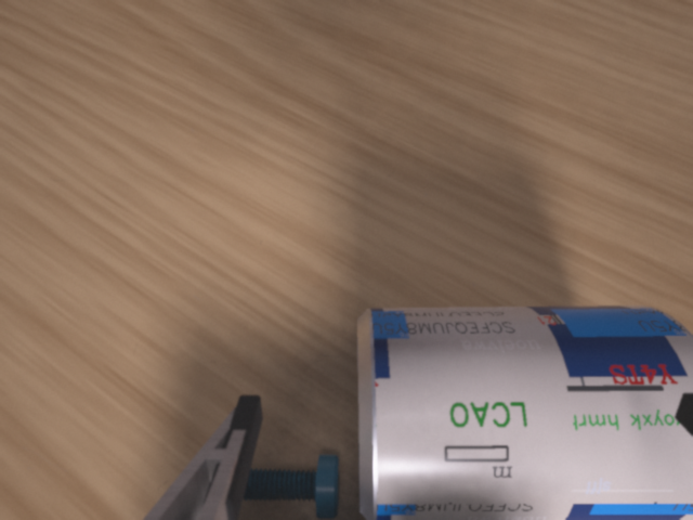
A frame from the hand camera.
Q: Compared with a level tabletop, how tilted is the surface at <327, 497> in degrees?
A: 20
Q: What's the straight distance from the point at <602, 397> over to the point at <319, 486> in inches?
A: 4.0
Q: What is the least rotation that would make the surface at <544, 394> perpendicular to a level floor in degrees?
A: 89
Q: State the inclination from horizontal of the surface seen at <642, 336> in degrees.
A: 29
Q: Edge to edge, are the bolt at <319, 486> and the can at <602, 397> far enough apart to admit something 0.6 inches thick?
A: no
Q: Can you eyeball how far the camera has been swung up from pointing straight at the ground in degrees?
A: 26
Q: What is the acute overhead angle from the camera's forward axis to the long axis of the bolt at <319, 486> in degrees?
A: 86
